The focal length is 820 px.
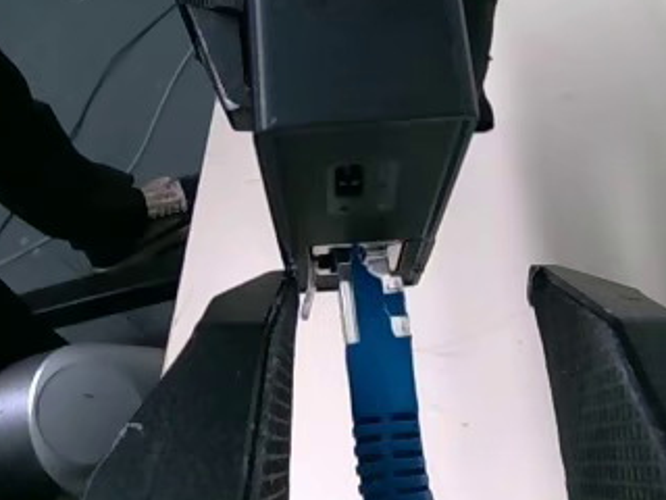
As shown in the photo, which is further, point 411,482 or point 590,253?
point 590,253

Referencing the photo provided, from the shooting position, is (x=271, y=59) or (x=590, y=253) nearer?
(x=271, y=59)

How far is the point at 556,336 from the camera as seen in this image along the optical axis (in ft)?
0.302

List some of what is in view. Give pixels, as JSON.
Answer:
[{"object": "blue Ethernet cable", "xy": [386, 430]}]

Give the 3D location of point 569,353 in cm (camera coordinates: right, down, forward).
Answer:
(2.5, 1.1, 8.7)

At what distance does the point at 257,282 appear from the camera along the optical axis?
0.087m

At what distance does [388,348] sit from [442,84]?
37 millimetres

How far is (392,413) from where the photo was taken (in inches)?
4.01

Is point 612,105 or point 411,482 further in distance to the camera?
point 612,105

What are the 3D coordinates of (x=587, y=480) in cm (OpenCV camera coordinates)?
(2.5, 2.2, 8.2)

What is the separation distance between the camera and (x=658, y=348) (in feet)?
0.241

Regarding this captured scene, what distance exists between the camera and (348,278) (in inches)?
3.90

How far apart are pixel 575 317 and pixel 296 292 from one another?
0.099 ft

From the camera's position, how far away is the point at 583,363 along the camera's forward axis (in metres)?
0.083

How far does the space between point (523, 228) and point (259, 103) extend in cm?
18.9

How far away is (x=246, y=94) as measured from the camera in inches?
3.48

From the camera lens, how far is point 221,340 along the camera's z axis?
0.075 meters

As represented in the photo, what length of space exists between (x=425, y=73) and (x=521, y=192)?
0.190m
